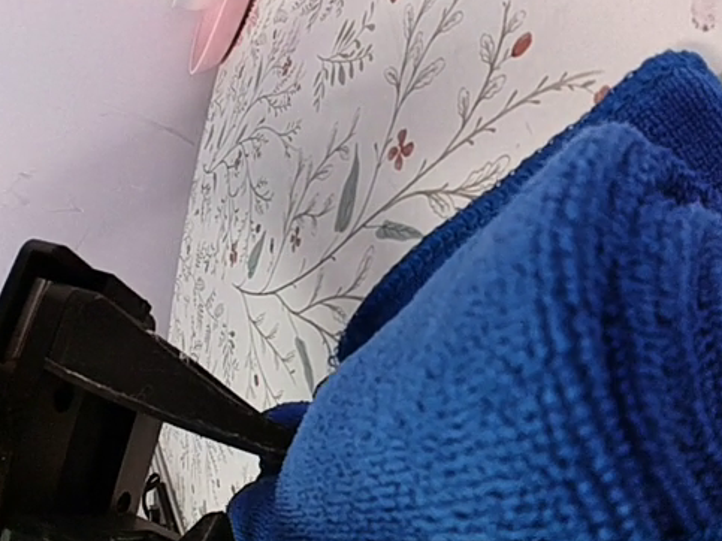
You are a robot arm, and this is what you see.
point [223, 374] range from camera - 320 millimeters
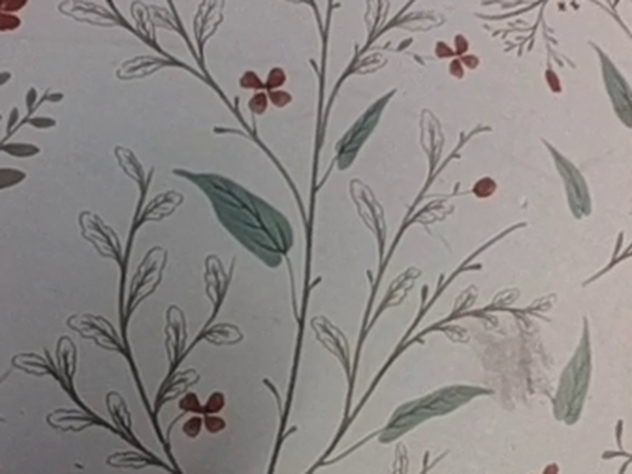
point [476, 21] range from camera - 196 millimeters
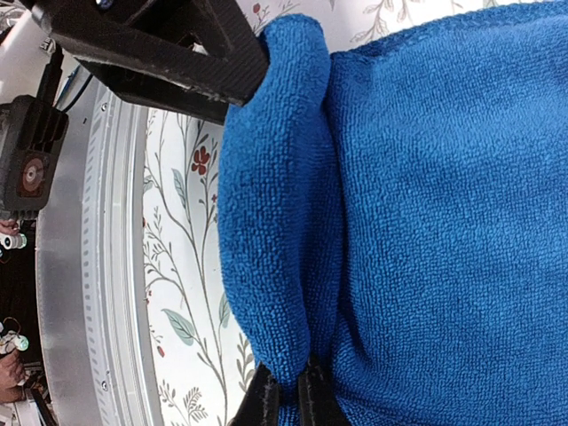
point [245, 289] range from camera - 82 millimeters
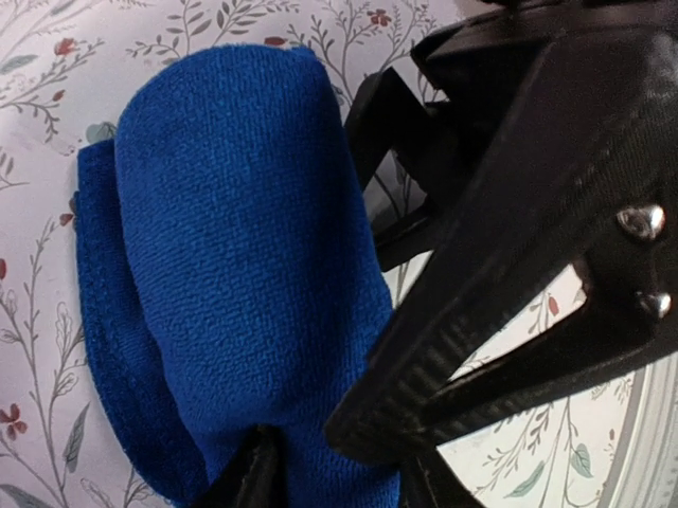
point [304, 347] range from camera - 71 millimeters
